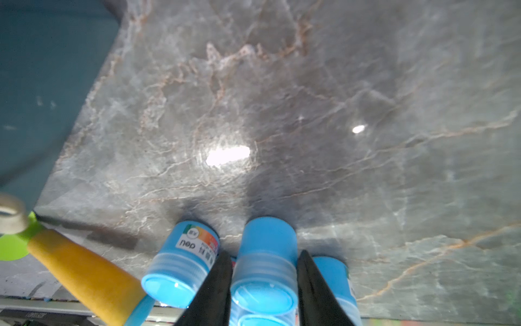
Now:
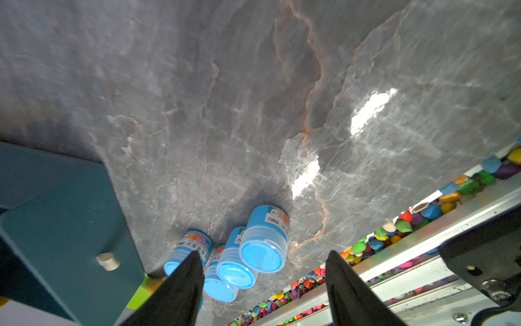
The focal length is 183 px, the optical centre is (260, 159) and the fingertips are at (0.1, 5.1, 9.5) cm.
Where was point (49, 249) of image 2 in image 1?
out of view
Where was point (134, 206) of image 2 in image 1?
[118, 136]
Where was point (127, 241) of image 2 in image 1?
[42, 170]
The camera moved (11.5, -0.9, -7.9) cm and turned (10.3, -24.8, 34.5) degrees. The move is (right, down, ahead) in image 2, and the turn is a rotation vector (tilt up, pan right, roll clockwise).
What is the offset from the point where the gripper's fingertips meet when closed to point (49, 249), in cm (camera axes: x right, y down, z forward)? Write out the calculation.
Match in image 1: out of view, so can't triangulate
Depth ≈ 13.7 cm
Right of the camera ≈ -15.9 cm
Down from the camera ≈ 6.3 cm
Offset = (right, down, depth) - fingertips = (-15.9, 6.3, 13.7) - (0.1, 5.1, 9.5) = (-16.0, 1.2, 4.2) cm
Between the fingers? no
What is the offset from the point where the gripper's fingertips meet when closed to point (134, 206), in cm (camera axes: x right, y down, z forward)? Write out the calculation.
Match in image 1: (118, 136)
Lens distortion: small
Corrected for the turn = (118, 136) rotated by (-10.3, 24.8, -34.5) degrees = (230, 218)
Parallax in x = 230 - 134 = 96 px
Pixels from centre = 230 - 260 = -30 px
Depth = (focal length * move right - pixels from centre * move ahead) / parallax = (183 * 11.5 - (-30) * (-7.9)) / 96 = (2104.5 - 237) / 96 = 1867.5 / 96 = 19.5 cm
Right of the camera ≈ -13.5 cm
Down from the camera ≈ 4.7 cm
Offset = (right, down, depth) - fingertips = (-13.5, 4.7, 19.5) - (0.1, 5.1, 9.5) = (-13.6, -0.4, 10.0) cm
Between the fingers? no
